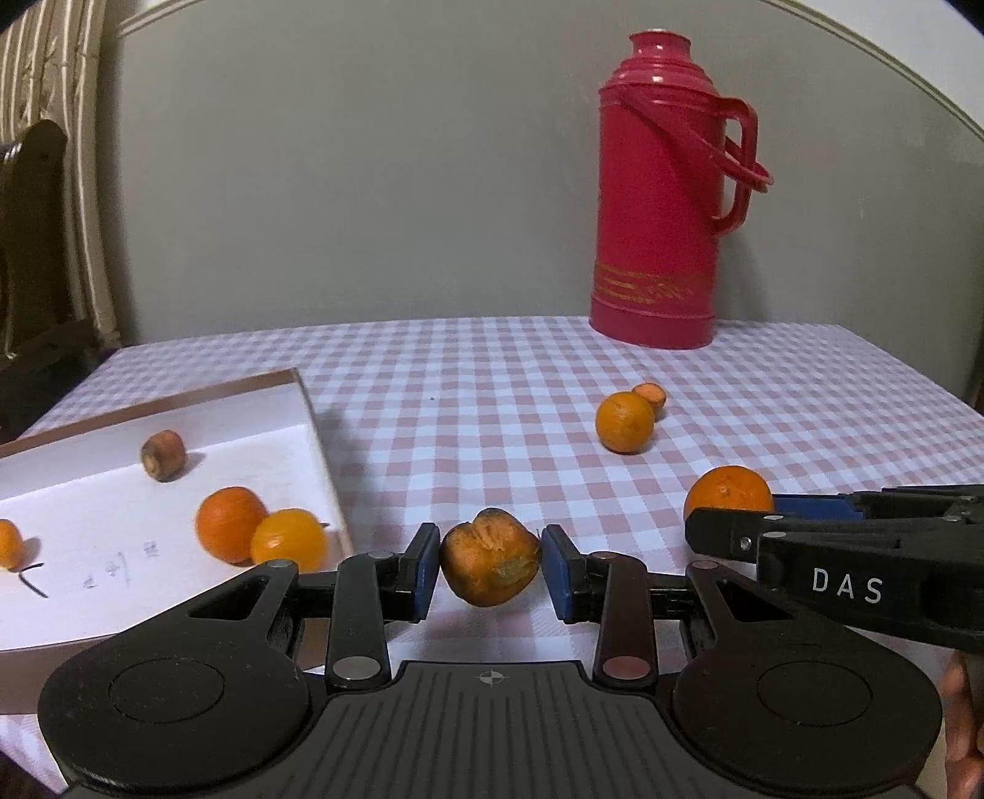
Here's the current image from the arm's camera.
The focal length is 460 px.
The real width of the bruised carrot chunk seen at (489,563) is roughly 30 mm.
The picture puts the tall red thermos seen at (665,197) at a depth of 396 mm.
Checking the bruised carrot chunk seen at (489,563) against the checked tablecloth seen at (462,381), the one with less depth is the bruised carrot chunk.
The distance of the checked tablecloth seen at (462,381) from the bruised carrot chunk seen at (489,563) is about 269 mm.
